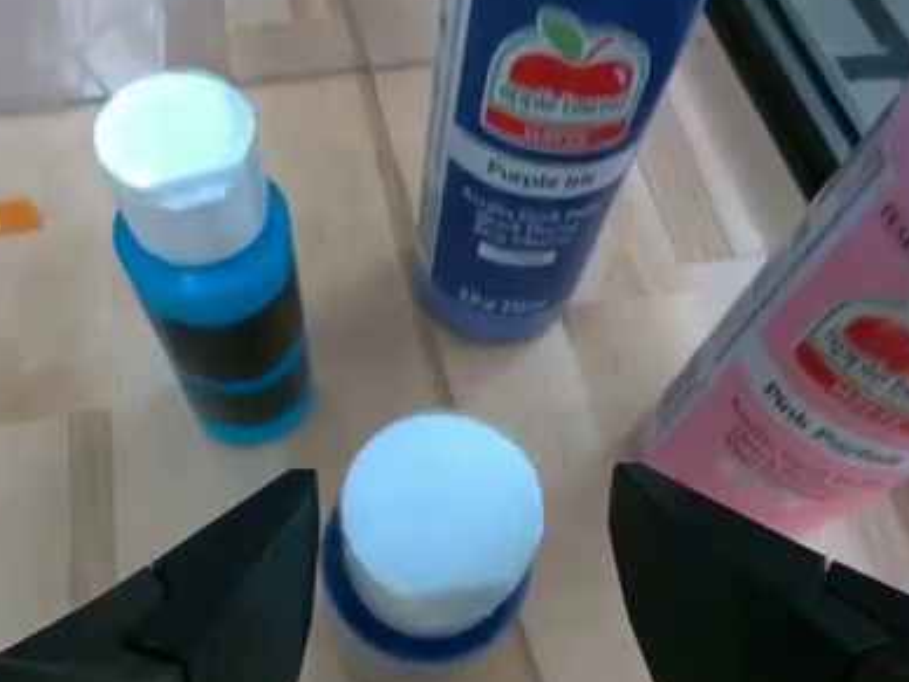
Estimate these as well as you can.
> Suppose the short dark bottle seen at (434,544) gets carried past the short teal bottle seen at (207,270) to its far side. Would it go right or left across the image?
Left
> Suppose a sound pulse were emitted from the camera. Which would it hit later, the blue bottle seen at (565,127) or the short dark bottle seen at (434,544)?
The blue bottle
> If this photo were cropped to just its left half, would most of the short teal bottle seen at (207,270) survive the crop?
Yes
